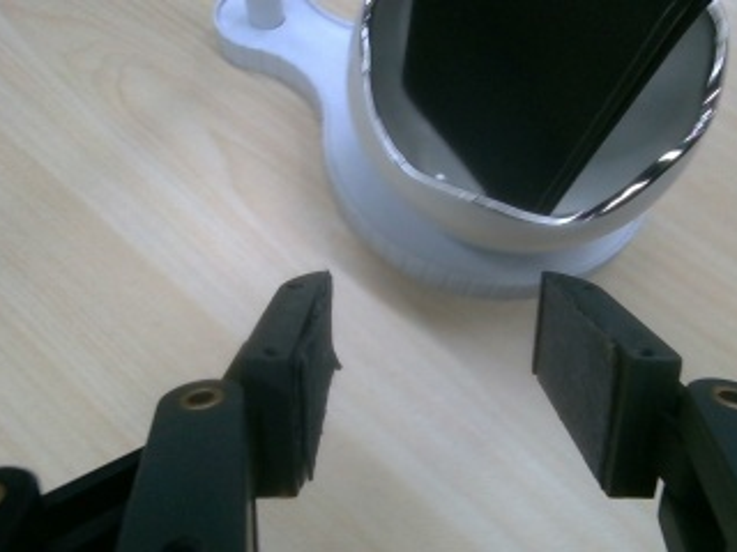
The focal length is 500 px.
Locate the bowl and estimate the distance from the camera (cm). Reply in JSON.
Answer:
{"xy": [500, 217], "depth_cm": 16.5}

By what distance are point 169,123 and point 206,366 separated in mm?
135

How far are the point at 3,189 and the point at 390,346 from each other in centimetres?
19.7

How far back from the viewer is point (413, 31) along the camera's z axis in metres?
0.203

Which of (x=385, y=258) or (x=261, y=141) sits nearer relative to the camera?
(x=385, y=258)

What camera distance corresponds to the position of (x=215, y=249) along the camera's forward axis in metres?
0.233

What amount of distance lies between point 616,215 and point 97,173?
0.232 meters

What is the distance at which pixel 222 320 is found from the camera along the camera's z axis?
21.8 centimetres

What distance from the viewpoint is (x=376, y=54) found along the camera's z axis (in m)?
0.184

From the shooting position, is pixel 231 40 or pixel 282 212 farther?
pixel 231 40

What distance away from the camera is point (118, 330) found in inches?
8.44

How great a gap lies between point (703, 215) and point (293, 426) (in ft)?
0.884

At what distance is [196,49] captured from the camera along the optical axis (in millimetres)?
289

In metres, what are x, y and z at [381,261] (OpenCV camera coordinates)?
(0.006, -0.007, 0.234)

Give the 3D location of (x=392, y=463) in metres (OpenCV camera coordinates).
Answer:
(0.010, 0.073, 0.195)

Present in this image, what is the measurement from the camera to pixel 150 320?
21.7 centimetres

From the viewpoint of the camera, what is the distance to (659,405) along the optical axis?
7.0cm

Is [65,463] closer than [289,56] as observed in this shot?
Yes
